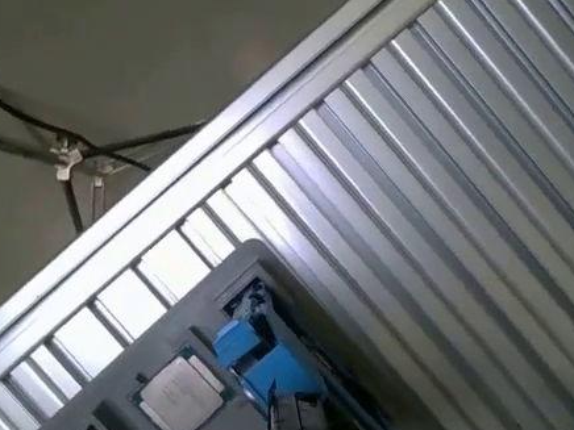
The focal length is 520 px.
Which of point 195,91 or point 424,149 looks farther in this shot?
point 195,91

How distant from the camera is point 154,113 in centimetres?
113.8

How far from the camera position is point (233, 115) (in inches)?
13.61

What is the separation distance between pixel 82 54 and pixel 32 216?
0.372 m

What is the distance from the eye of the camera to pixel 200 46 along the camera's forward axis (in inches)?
45.27

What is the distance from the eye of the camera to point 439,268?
0.349 metres

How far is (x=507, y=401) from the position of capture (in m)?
0.347

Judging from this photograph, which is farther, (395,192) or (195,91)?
(195,91)

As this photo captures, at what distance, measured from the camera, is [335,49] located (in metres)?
0.353

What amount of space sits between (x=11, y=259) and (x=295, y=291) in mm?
998

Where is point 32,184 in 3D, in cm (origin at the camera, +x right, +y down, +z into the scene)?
(-56.5, -6.8, 112.9)

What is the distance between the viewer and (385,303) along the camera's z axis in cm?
34.6

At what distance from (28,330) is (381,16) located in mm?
312

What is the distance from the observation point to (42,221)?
1.127 m

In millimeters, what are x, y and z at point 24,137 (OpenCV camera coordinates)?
(-582, -173, 1133)

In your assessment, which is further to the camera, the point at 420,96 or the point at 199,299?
the point at 420,96

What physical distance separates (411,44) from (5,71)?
41.79 inches
